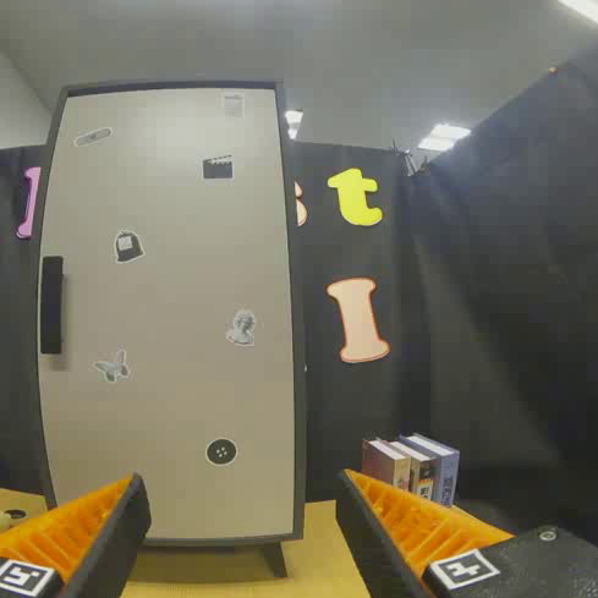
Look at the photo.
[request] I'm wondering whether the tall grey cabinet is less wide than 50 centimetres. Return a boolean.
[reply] true
